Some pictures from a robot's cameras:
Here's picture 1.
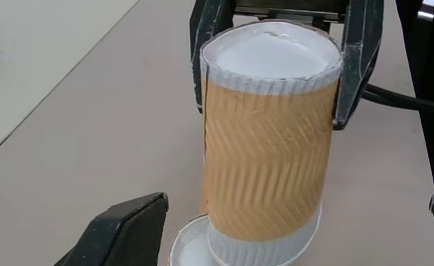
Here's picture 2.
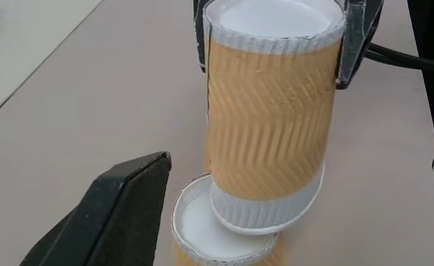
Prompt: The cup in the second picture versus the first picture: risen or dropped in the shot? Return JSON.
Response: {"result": "risen"}

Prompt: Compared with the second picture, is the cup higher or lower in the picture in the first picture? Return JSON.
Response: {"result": "lower"}

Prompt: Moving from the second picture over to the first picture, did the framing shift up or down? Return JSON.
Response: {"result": "up"}

